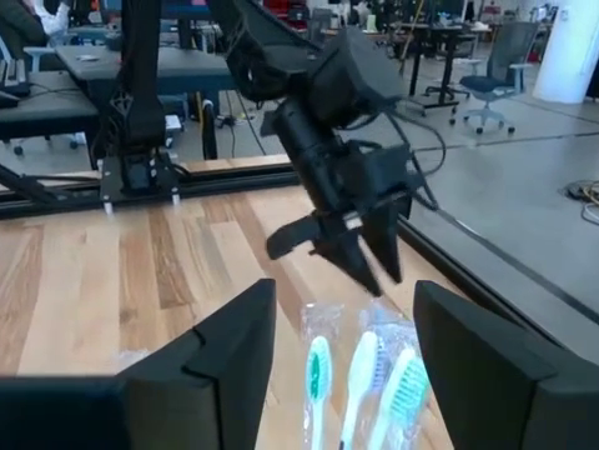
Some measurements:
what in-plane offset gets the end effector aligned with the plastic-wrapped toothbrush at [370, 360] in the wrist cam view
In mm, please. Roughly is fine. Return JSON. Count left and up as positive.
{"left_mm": -20, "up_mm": -76}

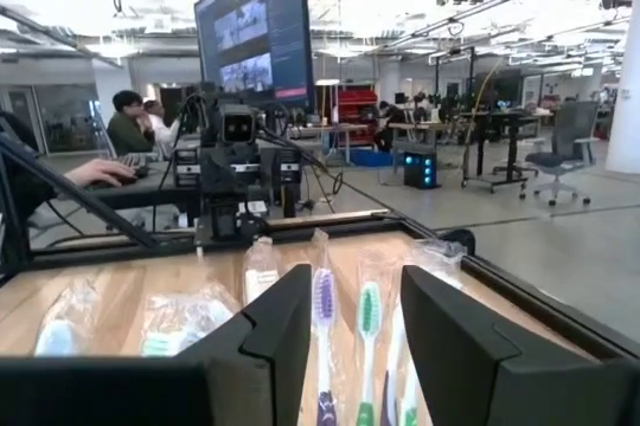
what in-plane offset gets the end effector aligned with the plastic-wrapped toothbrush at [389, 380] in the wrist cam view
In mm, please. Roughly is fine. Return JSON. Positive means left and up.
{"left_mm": -24, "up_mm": -90}

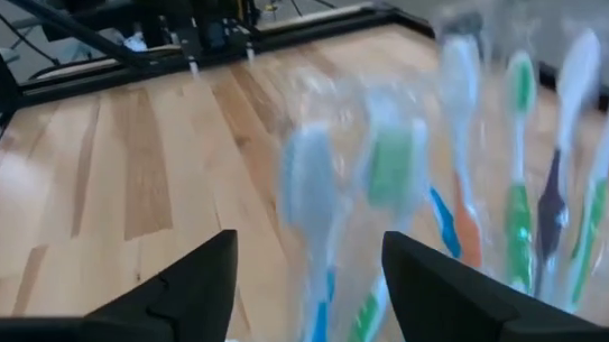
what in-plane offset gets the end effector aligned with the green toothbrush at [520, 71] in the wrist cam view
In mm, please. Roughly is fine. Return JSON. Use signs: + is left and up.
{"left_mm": -110, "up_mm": 45}

